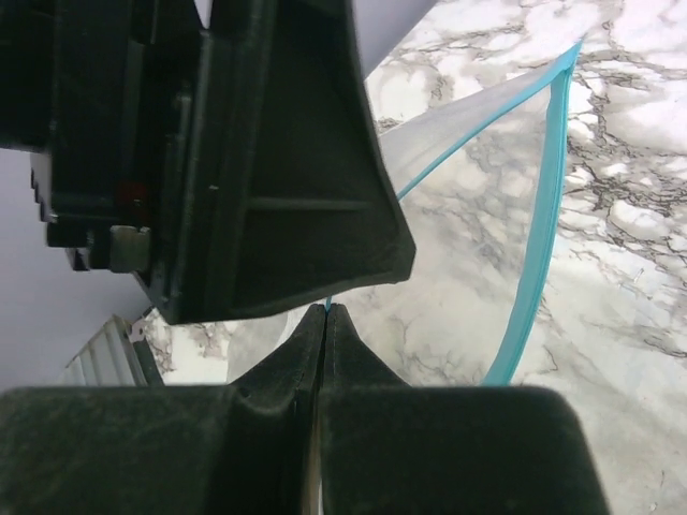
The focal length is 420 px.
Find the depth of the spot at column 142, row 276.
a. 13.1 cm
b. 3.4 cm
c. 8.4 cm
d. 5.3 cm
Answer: c.
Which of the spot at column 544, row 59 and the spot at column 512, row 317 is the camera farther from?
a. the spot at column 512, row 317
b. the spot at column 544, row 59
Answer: b.
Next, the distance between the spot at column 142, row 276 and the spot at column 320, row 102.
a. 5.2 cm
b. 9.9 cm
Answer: a.
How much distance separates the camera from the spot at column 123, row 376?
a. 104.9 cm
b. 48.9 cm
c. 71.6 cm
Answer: b.
